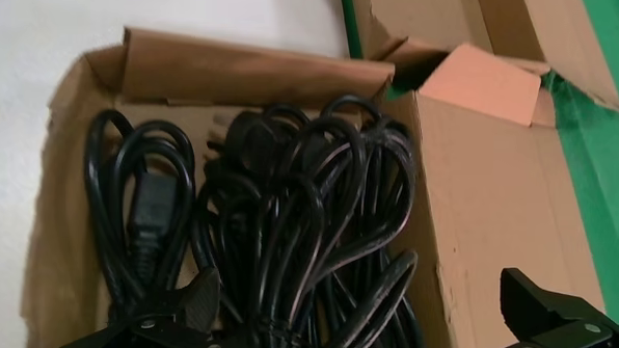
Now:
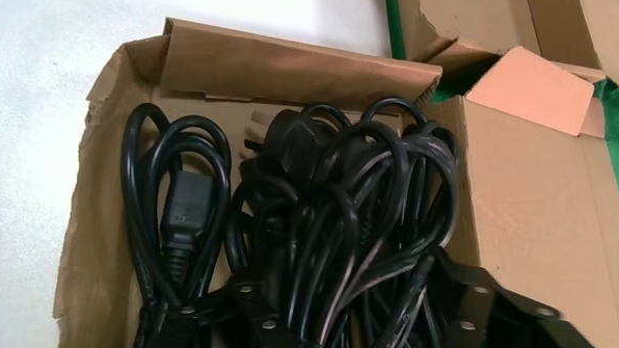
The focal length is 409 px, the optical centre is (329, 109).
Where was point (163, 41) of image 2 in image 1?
[122, 49]
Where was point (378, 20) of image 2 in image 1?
[335, 23]
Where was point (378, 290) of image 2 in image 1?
[340, 275]
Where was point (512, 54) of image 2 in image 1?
[459, 51]
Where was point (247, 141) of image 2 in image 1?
[210, 143]
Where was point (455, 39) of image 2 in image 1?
[405, 39]
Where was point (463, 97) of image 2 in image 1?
[416, 92]
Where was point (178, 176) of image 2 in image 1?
[142, 177]
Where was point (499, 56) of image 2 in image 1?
[447, 53]
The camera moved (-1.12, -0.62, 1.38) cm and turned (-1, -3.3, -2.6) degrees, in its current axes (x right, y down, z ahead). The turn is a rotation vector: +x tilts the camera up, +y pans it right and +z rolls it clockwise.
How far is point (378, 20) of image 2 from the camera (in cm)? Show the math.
Match in image 1: (335, 23)
Lens distortion: small
With the camera's turn undone = (335, 23) rotated by (1, 3.3, 2.6) degrees = (363, 16)
Disparity in x = 363 - 378 = -15 px
Pixels from centre = 363 - 329 = 34 px
Depth = (focal length * move right - pixels from centre * move ahead) / disparity = (409 * (-1.12) - 34 * 1.38) / (-15) = (-458.08 - 46.92) / (-15) = -505 / (-15) = 33.7 cm
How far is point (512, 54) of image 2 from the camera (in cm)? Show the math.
Match in image 1: (459, 51)
Lens distortion: small
With the camera's turn undone = (459, 51) rotated by (1, 3.3, 2.6) degrees = (489, 49)
Disparity in x = 489 - 512 = -23 px
Pixels from centre = 489 - 329 = 160 px
Depth = (focal length * move right - pixels from centre * move ahead) / disparity = (409 * (-1.12) - 160 * 1.38) / (-23) = (-458.08 - 220.8) / (-23) = -678.88 / (-23) = 29.5 cm
